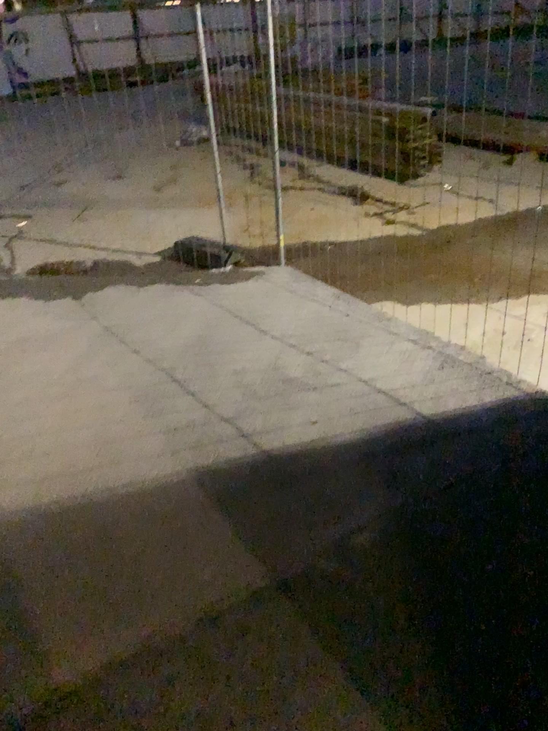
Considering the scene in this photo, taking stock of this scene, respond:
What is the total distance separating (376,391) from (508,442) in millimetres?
614

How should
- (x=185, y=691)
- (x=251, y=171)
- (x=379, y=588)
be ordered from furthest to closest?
(x=251, y=171)
(x=379, y=588)
(x=185, y=691)

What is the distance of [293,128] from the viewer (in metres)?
3.73

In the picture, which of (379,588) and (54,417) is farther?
(54,417)

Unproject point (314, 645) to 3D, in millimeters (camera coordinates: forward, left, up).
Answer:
(1547, -105, -735)

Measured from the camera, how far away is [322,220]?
12.7 ft

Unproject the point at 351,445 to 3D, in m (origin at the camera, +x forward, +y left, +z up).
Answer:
(2.31, -0.30, -0.34)

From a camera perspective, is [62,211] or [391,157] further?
[62,211]

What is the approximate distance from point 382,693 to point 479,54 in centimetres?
234

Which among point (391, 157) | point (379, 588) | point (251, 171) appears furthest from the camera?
point (251, 171)

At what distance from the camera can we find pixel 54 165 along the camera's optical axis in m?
4.30

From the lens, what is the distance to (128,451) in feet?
8.03

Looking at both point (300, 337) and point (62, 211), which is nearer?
point (300, 337)

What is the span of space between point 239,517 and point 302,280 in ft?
7.59

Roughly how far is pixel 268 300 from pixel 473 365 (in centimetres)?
146

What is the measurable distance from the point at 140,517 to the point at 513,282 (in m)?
3.18

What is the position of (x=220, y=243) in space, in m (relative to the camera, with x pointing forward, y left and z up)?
(4.43, 0.39, 0.84)

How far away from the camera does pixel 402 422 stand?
7.91ft

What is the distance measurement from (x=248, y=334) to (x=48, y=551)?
169cm

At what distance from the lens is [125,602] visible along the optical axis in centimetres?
173

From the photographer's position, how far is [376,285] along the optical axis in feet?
11.9

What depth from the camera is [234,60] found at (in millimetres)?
4078

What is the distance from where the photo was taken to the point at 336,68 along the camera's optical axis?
127 inches
